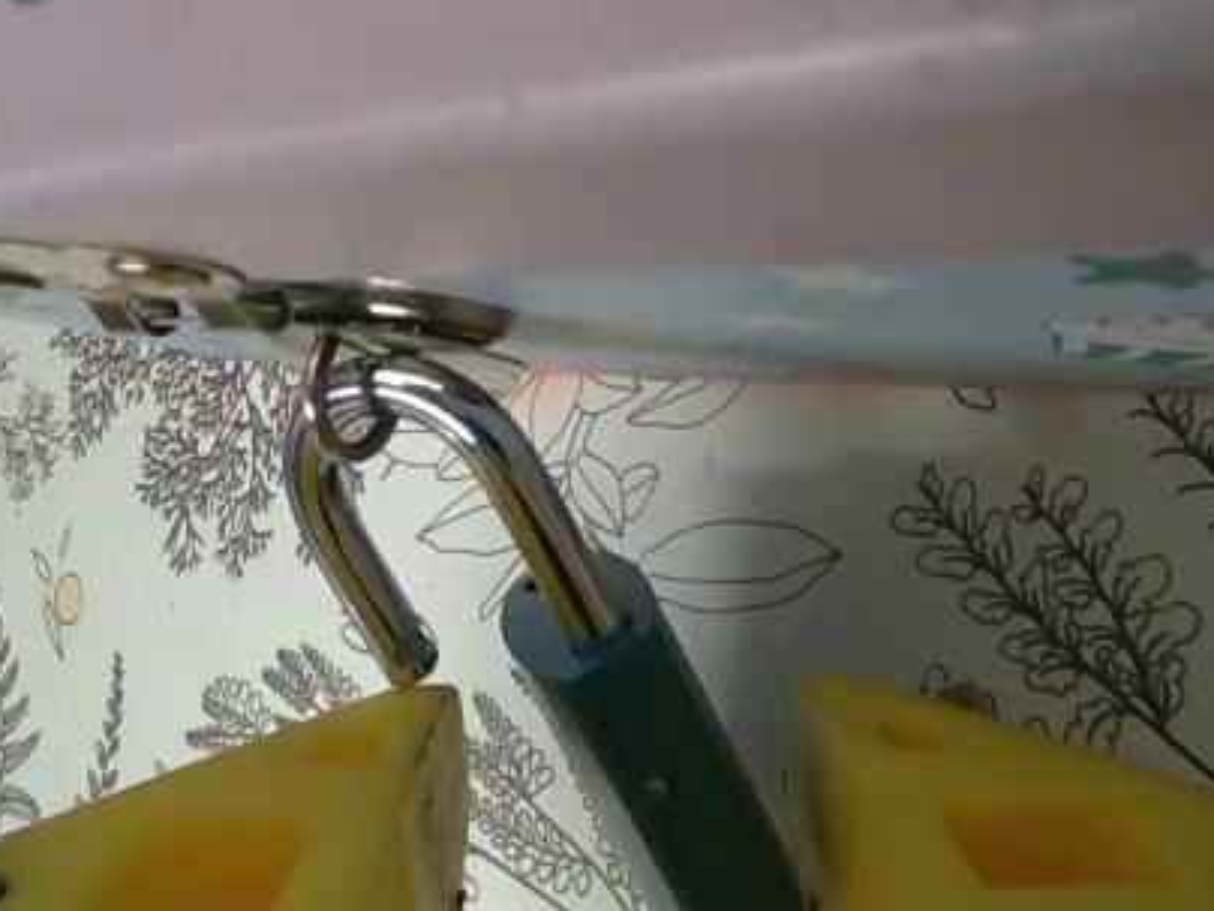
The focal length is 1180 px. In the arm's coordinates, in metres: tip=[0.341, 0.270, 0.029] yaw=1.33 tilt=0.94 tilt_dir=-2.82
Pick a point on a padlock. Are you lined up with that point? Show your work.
Padlock: pixel (584, 626)
Spot straight below the gripper: (630, 735)
Gap right in the image ≈ 0.009 m (measured in the arm's xy plane; from this camera angle, the point appears left of the landing spot)
Gap up in the image ≈ 0.007 m
Image right, in the arm's axes = (cos(yaw), sin(yaw)) = (cos(1.33), sin(1.33)) = (0.238, 0.971)
Image up, in the arm's axes = (-sin(yaw), cos(yaw)) = (-0.971, 0.238)
Move = gap right × image right + gap up × image up = 0.009 × (0.238, 0.971) + 0.007 × (-0.971, 0.238) = (-0.005, 0.010) m
New position = tip + move = (0.341, 0.270) + (-0.005, 0.010) = (0.336, 0.280) m
Distance to move = √((-0.005)² + 0.010²) = 0.011 m
Lined up (within 0.02 m)? 0.011 < 0.02, so yes
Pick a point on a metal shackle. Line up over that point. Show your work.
Metal shackle: pixel (377, 392)
Spot straight below the gripper: (630, 735)
Gap right in the image ≈ 0.002 m
Gap up in the image ≈ 0.022 m
Image right, in the arm's axes = (cos(yaw), sin(yaw)) = (cos(1.33), sin(1.33)) = (0.238, 0.971)
Image up, in the arm's axes = (-sin(yaw), cos(yaw)) = (-0.971, 0.238)
Move = gap right × image right + gap up × image up = 0.002 × (0.238, 0.971) + 0.022 × (-0.971, 0.238) = (-0.021, 0.007) m
New position = tip + move = (0.341, 0.270) + (-0.021, 0.007) = (0.320, 0.277) m
Distance to move = √((-0.021)² + 0.007²) = 0.022 m
Already lined up (within 0.02 m)? 0.022 ≥ 0.02, so no
